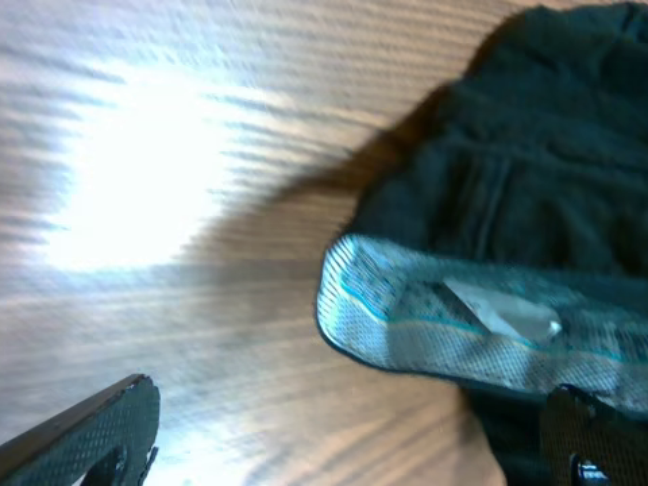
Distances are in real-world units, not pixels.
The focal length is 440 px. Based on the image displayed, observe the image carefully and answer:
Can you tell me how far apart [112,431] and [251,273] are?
0.116 m

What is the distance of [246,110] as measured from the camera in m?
0.186

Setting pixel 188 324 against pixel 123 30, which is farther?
pixel 188 324

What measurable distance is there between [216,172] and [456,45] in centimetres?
16.0

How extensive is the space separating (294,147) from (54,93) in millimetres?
91

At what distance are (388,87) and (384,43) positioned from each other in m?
0.021

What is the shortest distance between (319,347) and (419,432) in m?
0.097

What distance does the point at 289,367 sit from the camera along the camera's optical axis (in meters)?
0.209

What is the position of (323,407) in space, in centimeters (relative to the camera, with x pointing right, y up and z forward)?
(0.0, -8.3, 22.2)

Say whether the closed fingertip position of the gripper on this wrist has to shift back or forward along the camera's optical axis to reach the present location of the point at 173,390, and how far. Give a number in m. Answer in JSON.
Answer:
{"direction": "forward", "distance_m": 0.087}

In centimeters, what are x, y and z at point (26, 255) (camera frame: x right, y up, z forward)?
(-9.8, -0.4, 15.1)

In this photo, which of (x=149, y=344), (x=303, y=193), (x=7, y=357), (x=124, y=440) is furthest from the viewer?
(x=303, y=193)

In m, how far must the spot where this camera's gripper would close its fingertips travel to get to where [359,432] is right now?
0.158

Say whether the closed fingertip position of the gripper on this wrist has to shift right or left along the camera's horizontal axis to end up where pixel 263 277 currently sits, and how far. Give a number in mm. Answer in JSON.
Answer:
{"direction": "left", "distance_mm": 32}

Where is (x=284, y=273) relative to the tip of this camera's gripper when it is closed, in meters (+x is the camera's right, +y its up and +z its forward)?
(-0.024, 0.020, 0.108)

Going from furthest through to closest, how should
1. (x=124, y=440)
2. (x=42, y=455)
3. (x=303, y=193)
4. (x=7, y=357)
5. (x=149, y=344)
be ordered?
(x=303, y=193)
(x=149, y=344)
(x=7, y=357)
(x=124, y=440)
(x=42, y=455)

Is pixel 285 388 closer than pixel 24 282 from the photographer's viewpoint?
No

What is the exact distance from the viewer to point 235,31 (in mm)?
180

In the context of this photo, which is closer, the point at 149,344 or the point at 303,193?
the point at 149,344

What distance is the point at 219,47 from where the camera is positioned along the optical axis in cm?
17.8

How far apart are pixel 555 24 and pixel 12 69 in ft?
0.932

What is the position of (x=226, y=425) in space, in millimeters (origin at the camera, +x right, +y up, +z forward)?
(-43, -80, 195)

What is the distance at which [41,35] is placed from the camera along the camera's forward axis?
5.81 inches

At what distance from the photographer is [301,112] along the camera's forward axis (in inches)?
7.85

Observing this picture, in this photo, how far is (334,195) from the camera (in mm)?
213

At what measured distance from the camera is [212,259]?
18.5 cm

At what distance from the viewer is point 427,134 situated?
9.38 inches
